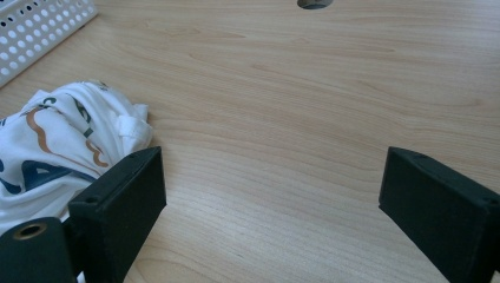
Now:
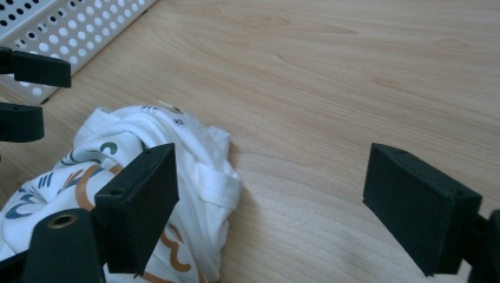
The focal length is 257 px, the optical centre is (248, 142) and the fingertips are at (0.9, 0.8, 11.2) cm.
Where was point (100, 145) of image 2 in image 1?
[44, 99]
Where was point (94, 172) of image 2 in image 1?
[39, 109]
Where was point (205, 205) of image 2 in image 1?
[122, 138]
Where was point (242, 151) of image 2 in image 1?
[158, 118]
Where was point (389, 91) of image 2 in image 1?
[260, 71]
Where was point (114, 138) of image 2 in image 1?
[55, 97]
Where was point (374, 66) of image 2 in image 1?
[253, 57]
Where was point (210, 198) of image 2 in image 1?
[125, 133]
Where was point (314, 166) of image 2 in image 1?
[206, 121]
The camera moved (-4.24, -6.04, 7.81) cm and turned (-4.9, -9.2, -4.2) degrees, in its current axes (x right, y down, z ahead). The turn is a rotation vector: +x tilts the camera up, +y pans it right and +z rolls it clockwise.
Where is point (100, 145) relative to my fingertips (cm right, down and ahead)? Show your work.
Match in image 1: (44, 99)
Lens distortion: small
Without the rotation = (44, 99) rotated by (4.9, 9.2, 4.2) degrees = (105, 69)
Shift in y = 69 - 145 = -76 px
Pixels from centre = 69 - 142 = -73 px
Depth = (focal length * move down - pixels from centre * move ahead) / shift = (257 * (-6.04) - (-73) * 7.81) / (-76) = (-1552.28 - (-570.13)) / (-76) = -982.15 / (-76) = 12.9 cm
Right of the camera = (x - centre x) * depth / focal length = (100 - 248) * 12.9 / 257 = -7.4 cm
Down from the camera = (y - centre y) * depth / focal length = (145 - 142) * 12.9 / 257 = 0.2 cm
Offset = (right, down, depth) - fingertips = (-7.4, 0.2, 12.9) - (0.9, 0.8, 11.2) = (-8.3, -0.6, 1.7) cm
If I closed now, would that point be between the fingertips? no
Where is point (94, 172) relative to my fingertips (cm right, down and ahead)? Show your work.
Match in image 1: (39, 109)
Lens distortion: small
Without the rotation = (39, 109) rotated by (4.9, 9.2, 4.2) degrees = (101, 79)
Shift in y = 79 - 172 = -93 px
Pixels from centre = 79 - 142 = -63 px
Depth = (focal length * move down - pixels from centre * move ahead) / shift = (257 * (-6.04) - (-63) * 7.81) / (-93) = (-1552.28 - (-492.03)) / (-93) = -1060.25 / (-93) = 11.4 cm
Right of the camera = (x - centre x) * depth / focal length = (94 - 248) * 11.4 / 257 = -6.8 cm
Down from the camera = (y - centre y) * depth / focal length = (172 - 142) * 11.4 / 257 = 1.3 cm
Offset = (right, down, depth) - fingertips = (-6.8, 1.3, 11.4) - (0.9, 0.8, 11.2) = (-7.7, 0.5, 0.2) cm
If I closed now, would that point be between the fingertips? no
